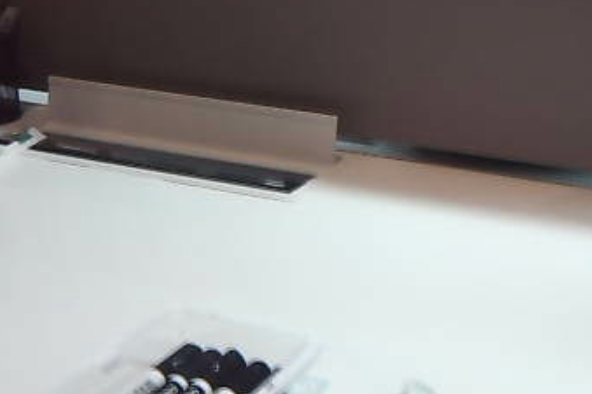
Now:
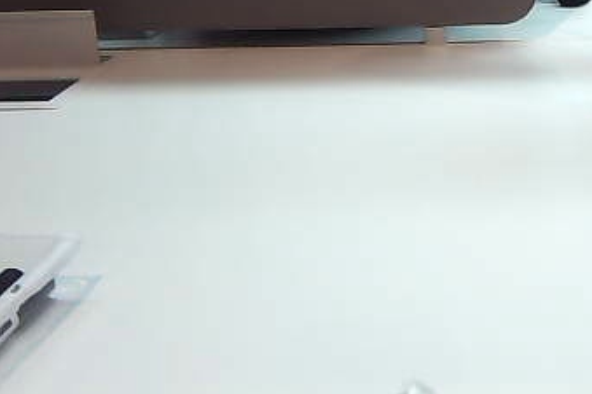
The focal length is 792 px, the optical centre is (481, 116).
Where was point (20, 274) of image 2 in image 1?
[269, 370]
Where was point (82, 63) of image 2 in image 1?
[320, 160]
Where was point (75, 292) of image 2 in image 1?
[307, 393]
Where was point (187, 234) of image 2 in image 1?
[404, 356]
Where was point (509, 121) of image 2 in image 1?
out of view
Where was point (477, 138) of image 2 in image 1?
out of view
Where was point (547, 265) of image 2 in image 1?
out of view
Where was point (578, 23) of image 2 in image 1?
out of view
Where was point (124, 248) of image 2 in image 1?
[350, 358]
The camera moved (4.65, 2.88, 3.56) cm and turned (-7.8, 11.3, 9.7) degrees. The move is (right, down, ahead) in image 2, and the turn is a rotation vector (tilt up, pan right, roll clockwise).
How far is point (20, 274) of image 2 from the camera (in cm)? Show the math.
In image 1: (269, 370)
Lens distortion: small
Without the rotation = (269, 370) rotated by (7.8, -11.3, -9.7) degrees = (142, 315)
Parallax in x = 142 − 20 = 122 px
Pixels from centre = 142 − 481 = -339 px
Depth = (focal length × move right − pixels from centre × move ahead) / parallax = (792 × 4.65 − (-339) × 3.56) / 122 = (3682.8 − (-1206.84)) / 122 = 4889.64 / 122 = 40.1 cm
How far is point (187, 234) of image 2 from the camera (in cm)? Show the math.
In image 1: (404, 356)
Lens distortion: small
Without the rotation = (404, 356) rotated by (7.8, -11.3, -9.7) degrees = (280, 271)
Parallax in x = 280 − 187 = 93 px
Pixels from centre = 280 − 481 = -201 px
Depth = (focal length × move right − pixels from centre × move ahead) / parallax = (792 × 4.65 − (-201) × 3.56) / 93 = (3682.8 − (-715.56)) / 93 = 4398.36 / 93 = 47.3 cm
